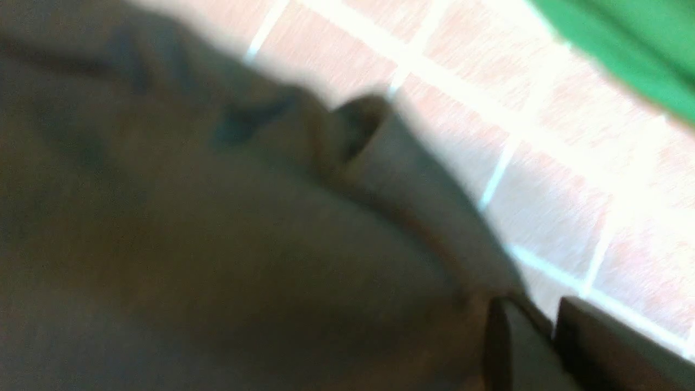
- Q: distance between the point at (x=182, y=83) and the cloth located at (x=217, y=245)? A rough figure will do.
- around 5 centimeters
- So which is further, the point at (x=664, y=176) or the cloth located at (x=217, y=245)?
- the point at (x=664, y=176)
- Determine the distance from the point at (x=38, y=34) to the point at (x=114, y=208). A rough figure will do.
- around 6 centimeters
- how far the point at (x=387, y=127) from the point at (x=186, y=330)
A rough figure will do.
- around 9 centimeters
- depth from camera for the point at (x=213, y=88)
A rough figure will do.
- around 16 centimeters
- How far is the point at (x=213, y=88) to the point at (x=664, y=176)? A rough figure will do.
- around 17 centimeters
